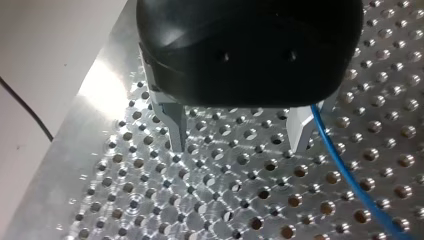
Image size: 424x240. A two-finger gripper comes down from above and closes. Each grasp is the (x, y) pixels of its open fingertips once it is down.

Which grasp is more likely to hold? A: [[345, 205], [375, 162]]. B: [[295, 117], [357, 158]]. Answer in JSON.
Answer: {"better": "B", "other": "slips"}

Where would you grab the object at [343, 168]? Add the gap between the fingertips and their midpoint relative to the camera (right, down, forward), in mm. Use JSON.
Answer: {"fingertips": [[319, 179], [345, 118]], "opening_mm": 40, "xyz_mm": [67, 12, 173]}

